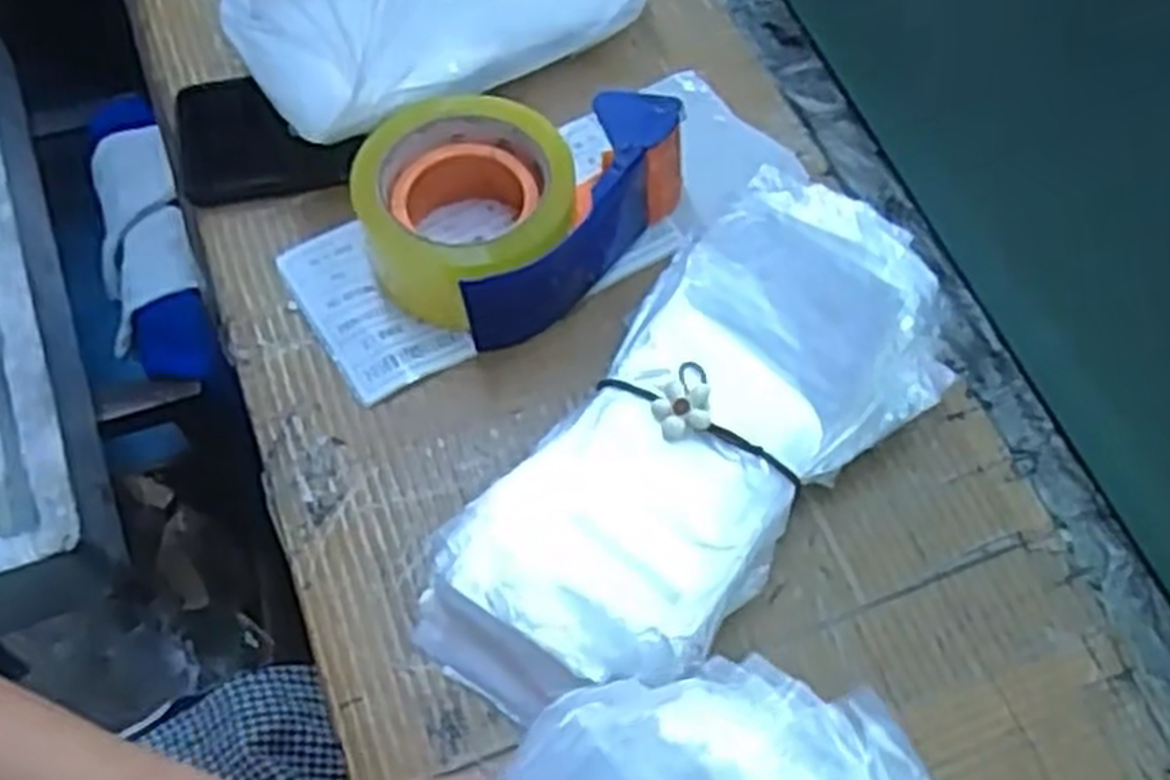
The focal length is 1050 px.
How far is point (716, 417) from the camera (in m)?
0.429
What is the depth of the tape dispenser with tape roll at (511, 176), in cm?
52.1
